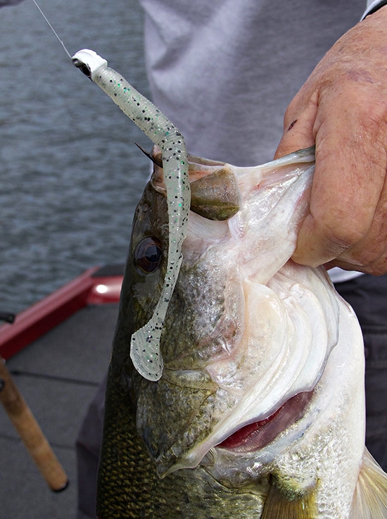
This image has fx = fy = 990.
> How much distance separates the camera from the lure with glitter flecks at (174,196) in centimeters? Roughly is fine.
36
> Please report the distance between the lens and pixel (164,365). Give it in centimeters. Roughly is fine.
41
> depth from camera for pixel (350,237)
Give it in centimeters. Roughly is fine.
38
> Estimate the camera's range to pixel (297,242). Give it in centimeters. Roughly is fine.
40
> Can you measure pixel (164,365) to the lure with glitter flecks at (174,196) in centimeters? Roughly is fine.
8
> From the camera's point of view, is pixel (89,67) more than 60 cm away? True or false?
false
